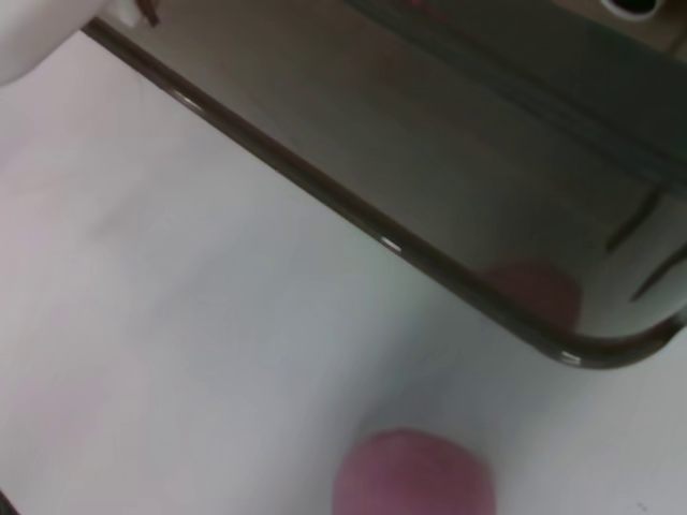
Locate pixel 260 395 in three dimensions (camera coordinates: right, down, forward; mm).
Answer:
(-34, 75, 348)

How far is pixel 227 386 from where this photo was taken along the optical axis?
1.153 ft

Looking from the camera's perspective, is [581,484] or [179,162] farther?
[179,162]

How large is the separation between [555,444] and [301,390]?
128 mm

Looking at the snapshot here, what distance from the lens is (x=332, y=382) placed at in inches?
13.59

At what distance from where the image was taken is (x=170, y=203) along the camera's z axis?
1.250ft

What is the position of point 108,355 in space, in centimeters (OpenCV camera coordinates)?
(-11.8, 5.7, 36.3)

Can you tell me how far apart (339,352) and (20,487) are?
18.3 cm

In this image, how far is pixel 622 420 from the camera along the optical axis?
0.33 m

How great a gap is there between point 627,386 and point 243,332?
0.637ft

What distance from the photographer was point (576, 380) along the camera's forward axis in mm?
330

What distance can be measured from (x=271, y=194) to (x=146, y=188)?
0.07m

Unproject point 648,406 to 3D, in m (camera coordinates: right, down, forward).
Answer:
(0.155, 0.075, 0.324)

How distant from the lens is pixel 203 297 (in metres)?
0.36

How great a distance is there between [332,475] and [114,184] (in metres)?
0.20

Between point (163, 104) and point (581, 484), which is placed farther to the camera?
point (163, 104)

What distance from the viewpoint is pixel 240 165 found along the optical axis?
1.245 ft

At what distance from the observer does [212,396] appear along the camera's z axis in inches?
13.84

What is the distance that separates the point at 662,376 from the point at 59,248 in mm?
327

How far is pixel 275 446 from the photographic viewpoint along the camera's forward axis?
34.2cm
